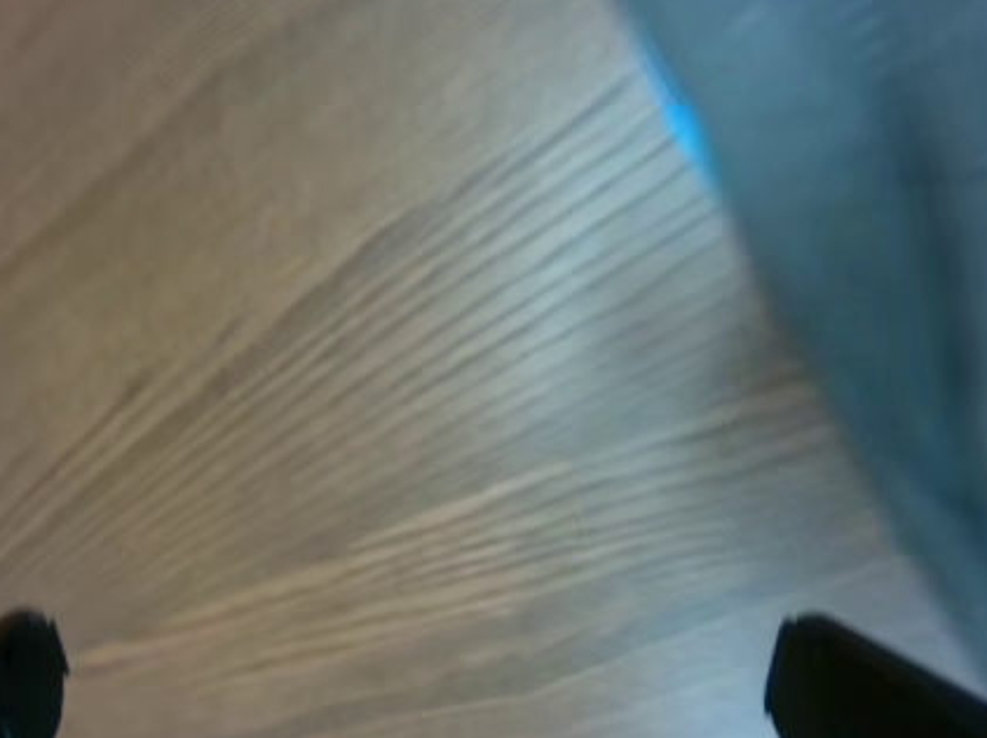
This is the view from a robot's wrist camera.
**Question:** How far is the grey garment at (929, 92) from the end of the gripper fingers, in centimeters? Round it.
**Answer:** 20 cm.

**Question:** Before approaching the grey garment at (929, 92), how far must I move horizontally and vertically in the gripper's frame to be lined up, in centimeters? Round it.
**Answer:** 13 cm to the right; 6 cm up.

